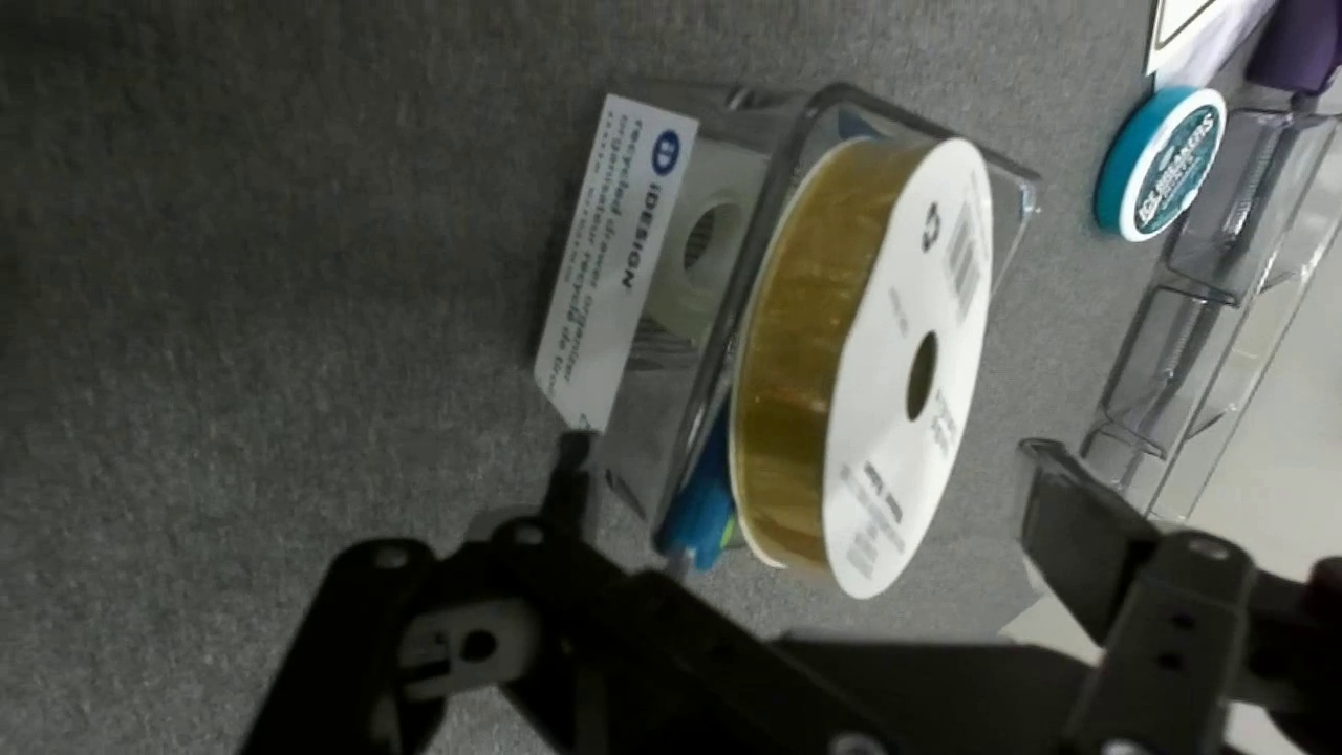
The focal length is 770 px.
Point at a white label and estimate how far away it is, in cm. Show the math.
Location: (645, 134)
Opposite edges: (562, 415), (654, 107)
Apparent span = sqrt((654 - 562)^2 + (415 - 107)^2) = 321 px
Real span ≈ 7.6 cm
Depth = focal length * real span / apparent span = 770 * 7.6 / 321 = 18.2 cm
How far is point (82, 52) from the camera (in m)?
0.131
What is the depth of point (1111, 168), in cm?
38.3
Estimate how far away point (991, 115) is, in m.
0.304
